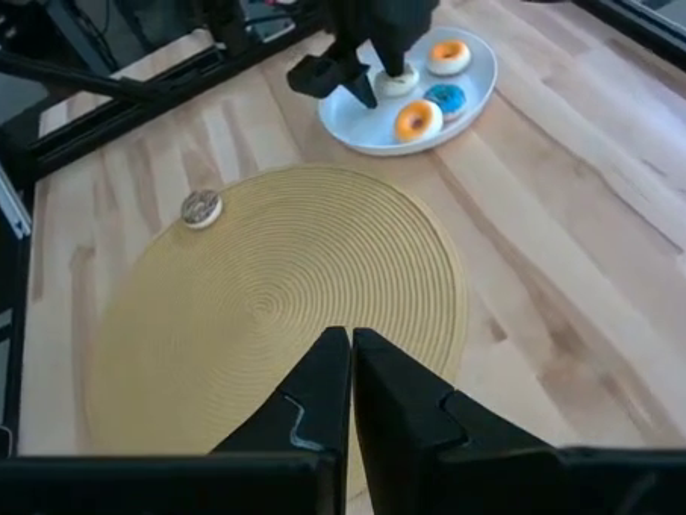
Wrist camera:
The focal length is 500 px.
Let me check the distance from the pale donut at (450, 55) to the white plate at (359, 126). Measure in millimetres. 131 mm
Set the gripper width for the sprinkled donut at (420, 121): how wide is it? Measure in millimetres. 46 mm
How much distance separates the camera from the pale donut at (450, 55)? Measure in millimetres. 553 mm
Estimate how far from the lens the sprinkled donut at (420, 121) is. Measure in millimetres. 498 mm
